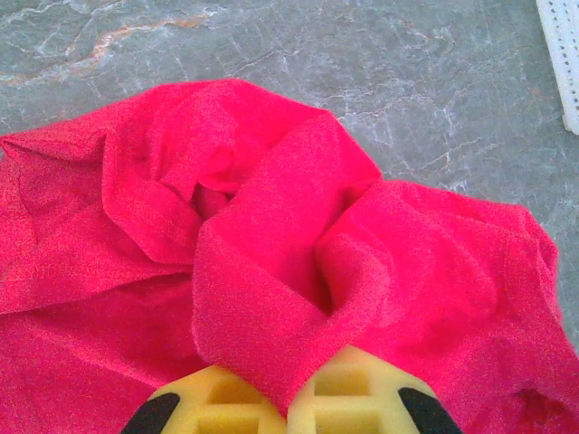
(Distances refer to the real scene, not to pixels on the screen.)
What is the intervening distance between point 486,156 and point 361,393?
1.172 ft

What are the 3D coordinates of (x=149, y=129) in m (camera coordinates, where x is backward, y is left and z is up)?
(-0.201, 0.077, 0.050)

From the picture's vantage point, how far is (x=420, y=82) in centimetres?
33.2

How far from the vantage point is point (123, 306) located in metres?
0.176

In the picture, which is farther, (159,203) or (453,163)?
(453,163)

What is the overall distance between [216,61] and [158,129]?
0.272ft

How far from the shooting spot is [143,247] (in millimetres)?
170

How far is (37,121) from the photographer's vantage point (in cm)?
20.1

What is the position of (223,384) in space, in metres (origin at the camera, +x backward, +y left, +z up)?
(-0.071, 0.012, -0.034)

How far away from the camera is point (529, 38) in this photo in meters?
0.416

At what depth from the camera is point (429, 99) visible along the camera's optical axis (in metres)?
0.334

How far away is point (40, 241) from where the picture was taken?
6.80 inches

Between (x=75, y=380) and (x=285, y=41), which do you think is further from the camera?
(x=285, y=41)

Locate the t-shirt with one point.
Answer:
(262, 298)

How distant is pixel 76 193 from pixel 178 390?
0.155 metres

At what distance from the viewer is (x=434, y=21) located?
351mm

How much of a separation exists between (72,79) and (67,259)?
4.52 inches

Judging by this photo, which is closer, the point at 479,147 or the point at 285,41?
the point at 285,41
